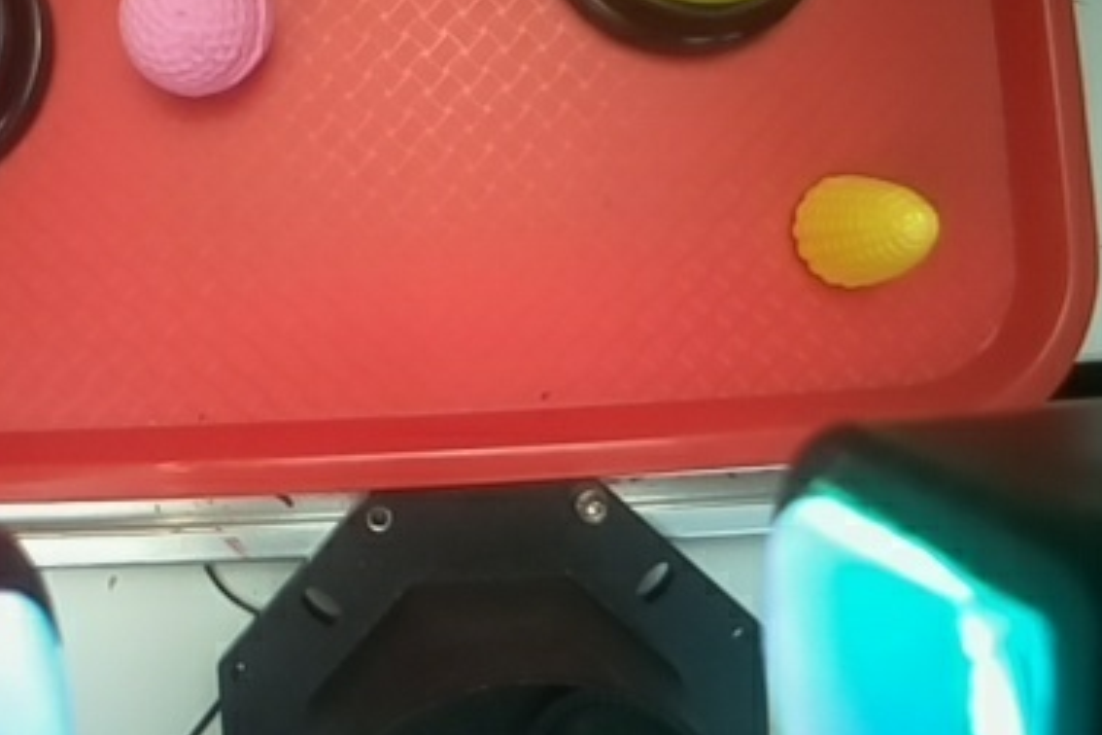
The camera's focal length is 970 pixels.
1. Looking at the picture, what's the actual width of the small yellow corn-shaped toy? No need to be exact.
About 41 millimetres
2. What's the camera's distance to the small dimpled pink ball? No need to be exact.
About 251 millimetres
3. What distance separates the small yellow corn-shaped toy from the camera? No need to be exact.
About 267 millimetres
